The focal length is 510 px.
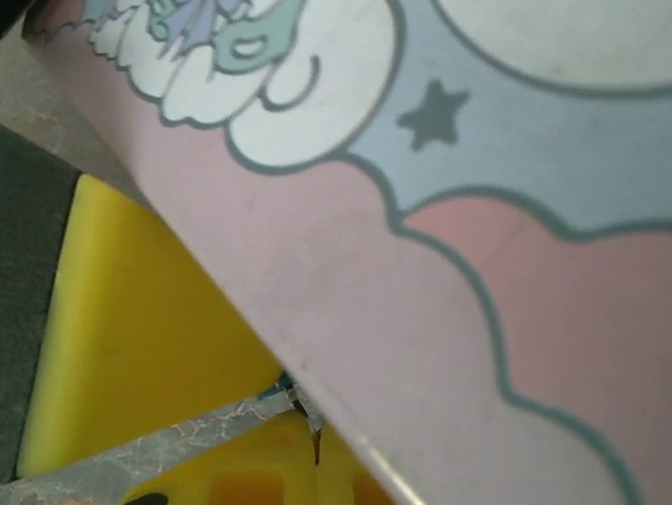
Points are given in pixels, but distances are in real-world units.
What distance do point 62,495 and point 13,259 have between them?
0.522ft

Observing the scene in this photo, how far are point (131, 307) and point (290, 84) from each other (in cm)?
3.5

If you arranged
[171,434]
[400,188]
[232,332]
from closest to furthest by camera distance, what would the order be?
[400,188]
[232,332]
[171,434]

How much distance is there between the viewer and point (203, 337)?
0.239 ft

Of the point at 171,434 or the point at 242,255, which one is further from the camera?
the point at 171,434

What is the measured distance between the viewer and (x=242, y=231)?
63 millimetres

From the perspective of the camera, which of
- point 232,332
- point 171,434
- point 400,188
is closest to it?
point 400,188

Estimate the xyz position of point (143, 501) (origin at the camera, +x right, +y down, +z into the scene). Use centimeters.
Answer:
(-2.4, 3.1, 6.2)

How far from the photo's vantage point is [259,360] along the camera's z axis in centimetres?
8.0

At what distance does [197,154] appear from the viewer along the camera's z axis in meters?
0.07

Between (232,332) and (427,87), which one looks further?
(232,332)

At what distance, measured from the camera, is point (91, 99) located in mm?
93

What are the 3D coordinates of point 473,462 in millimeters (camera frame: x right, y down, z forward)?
(12, 18, 45)

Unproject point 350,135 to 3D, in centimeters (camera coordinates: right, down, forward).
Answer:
(0.2, -1.4, 5.9)

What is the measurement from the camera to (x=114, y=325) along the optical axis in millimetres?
63

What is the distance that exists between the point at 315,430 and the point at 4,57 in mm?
370

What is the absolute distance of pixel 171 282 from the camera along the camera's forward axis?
0.225 feet

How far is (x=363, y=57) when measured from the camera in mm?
61

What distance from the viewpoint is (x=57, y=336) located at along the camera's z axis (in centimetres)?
5.9

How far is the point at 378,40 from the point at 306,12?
1.4 centimetres
